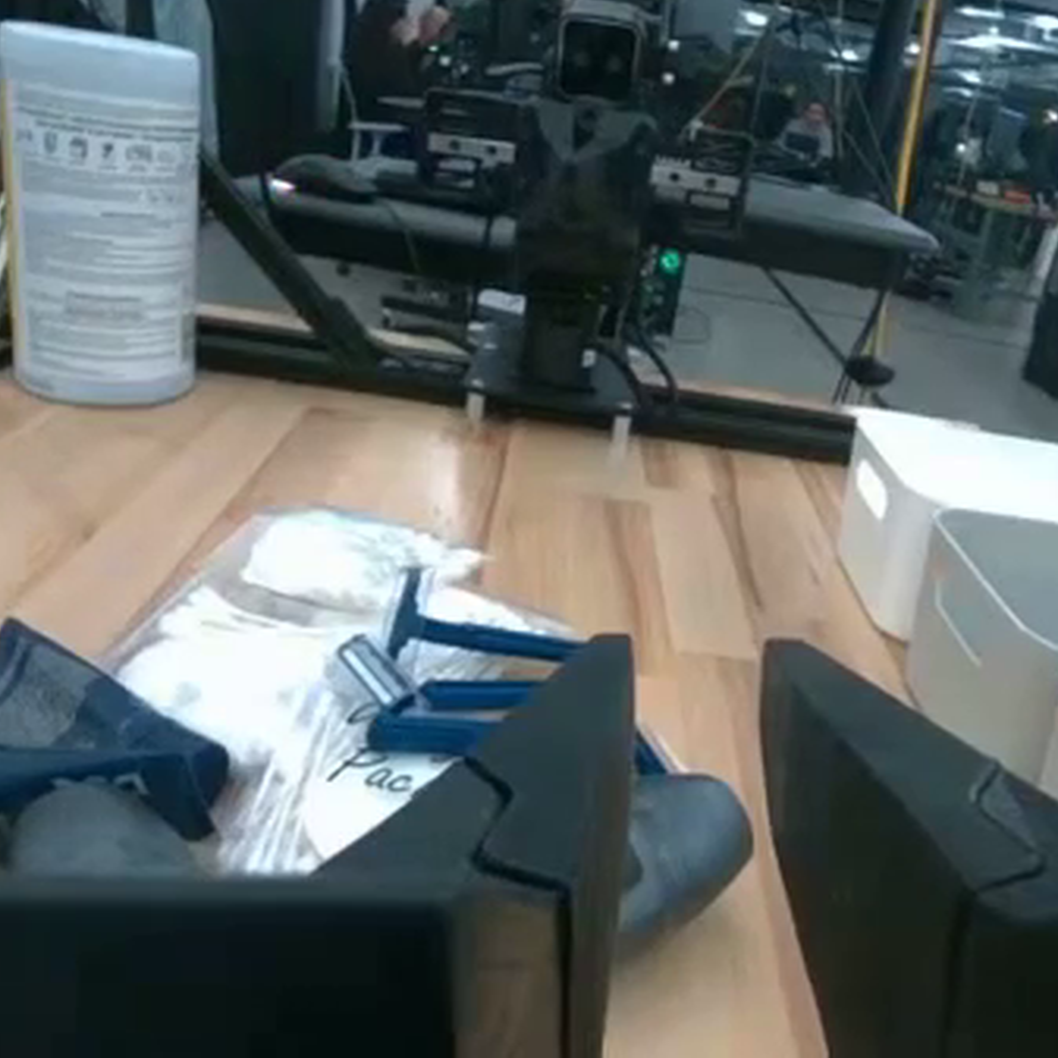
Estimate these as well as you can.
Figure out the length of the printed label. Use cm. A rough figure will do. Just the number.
16
